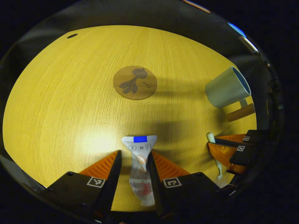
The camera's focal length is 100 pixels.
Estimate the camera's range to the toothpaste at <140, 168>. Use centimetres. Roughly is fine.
Its depth is about 11 centimetres.
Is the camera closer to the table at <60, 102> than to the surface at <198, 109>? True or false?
true
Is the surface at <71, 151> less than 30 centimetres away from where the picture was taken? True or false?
true
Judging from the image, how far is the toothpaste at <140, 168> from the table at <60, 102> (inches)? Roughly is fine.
It comes to 7 inches.
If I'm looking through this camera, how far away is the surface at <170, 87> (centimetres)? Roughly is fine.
Looks like 19 centimetres.
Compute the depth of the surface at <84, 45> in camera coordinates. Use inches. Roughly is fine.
The depth is 7 inches.
